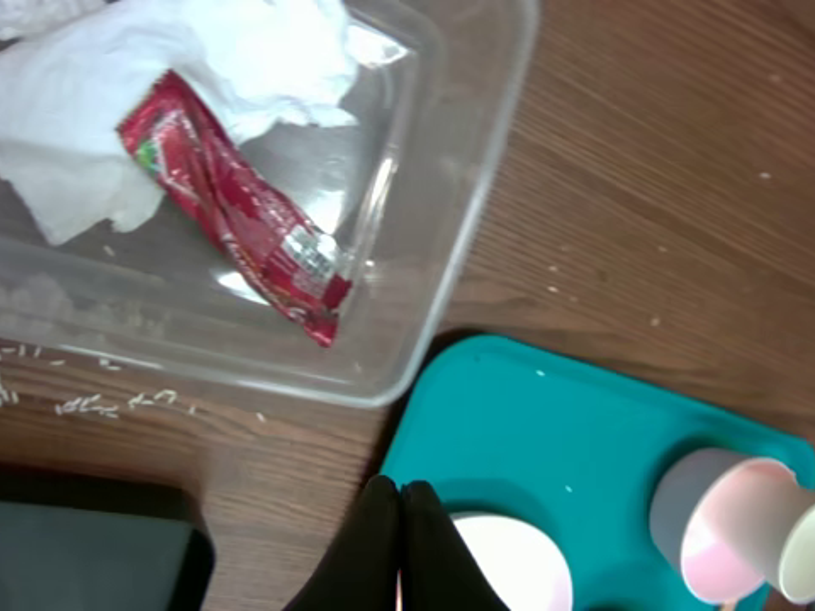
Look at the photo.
Turned upside down, would this picture show the red wrapper on the gripper's right?
Yes
Should a hand pushing the red wrapper toward the gripper rest on its right side, camera's view?
No
